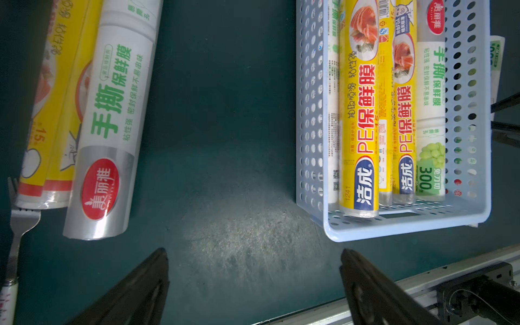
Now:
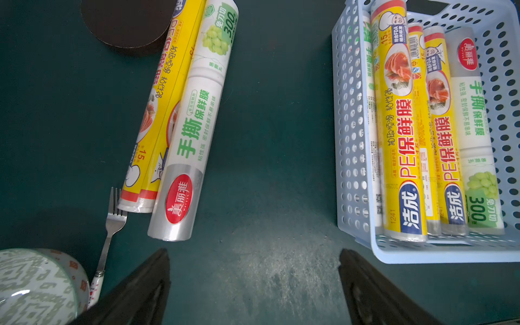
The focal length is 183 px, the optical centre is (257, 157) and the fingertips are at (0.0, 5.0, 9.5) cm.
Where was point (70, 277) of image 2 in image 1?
out of view
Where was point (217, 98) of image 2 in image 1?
[147, 57]
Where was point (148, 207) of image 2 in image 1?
[61, 201]
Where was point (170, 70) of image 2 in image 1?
[70, 14]
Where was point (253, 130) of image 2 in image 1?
[200, 100]
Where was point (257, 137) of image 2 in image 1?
[207, 108]
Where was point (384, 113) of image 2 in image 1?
[347, 81]
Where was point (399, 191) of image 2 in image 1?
[355, 167]
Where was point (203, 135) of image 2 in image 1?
[128, 108]
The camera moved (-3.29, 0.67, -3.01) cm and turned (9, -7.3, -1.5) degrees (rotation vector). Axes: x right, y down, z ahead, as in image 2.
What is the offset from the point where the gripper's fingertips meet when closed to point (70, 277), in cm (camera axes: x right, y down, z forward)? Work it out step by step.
Same point in image 1: out of view, so can't triangulate
Depth by eye: about 17.4 cm
Right of the camera: about -17.8 cm
Down from the camera: about 10.7 cm
From the fingertips = (right, down, depth) - fingertips = (-17.8, 10.7, 17.4) - (0.0, 5.0, 9.5) = (-17.8, 5.7, 7.9) cm
Is that point where the fingertips would close? no
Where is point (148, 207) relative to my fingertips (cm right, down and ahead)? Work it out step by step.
Same point in image 1: (61, 201)
Lens distortion: small
Corrected for the turn = (61, 201) rotated by (-9, 7.3, 1.5) degrees = (97, 221)
Disparity in x = 97 - 148 = -51 px
Pixels from centre = 97 - 257 = -160 px
Depth = (focal length * move right - pixels from centre * move ahead) / disparity = (183 * (-3.29) - (-160) * (-3.01)) / (-51) = (-602.07 - 481.6) / (-51) = -1083.67 / (-51) = 21.2 cm
Right of the camera: about -12.7 cm
Down from the camera: about 5.4 cm
From the fingertips = (right, down, depth) - fingertips = (-12.7, 5.4, 21.2) - (0.0, 5.0, 9.5) = (-12.7, 0.4, 11.7) cm
Is that point where the fingertips would close? no
